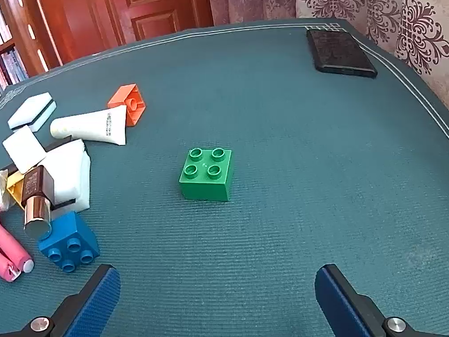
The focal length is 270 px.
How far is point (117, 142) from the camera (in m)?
0.243
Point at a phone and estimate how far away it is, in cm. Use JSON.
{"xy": [337, 53], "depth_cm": 29.8}
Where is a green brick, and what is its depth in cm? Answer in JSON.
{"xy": [206, 175], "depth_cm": 17.7}
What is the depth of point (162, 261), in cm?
16.3
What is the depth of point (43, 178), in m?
0.163
